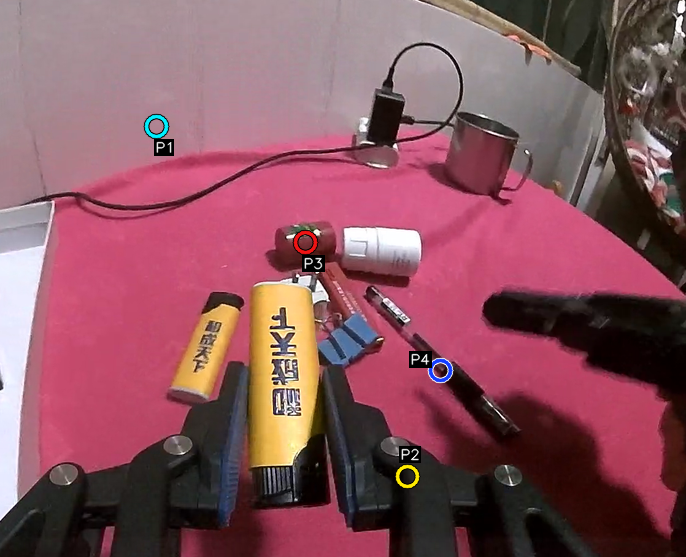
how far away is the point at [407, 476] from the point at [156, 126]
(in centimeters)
41.7
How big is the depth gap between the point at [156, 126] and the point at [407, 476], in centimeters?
28.6
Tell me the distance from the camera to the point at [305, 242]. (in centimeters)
27.7
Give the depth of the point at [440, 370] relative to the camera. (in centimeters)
23.4
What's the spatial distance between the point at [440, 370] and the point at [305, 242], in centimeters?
13.2
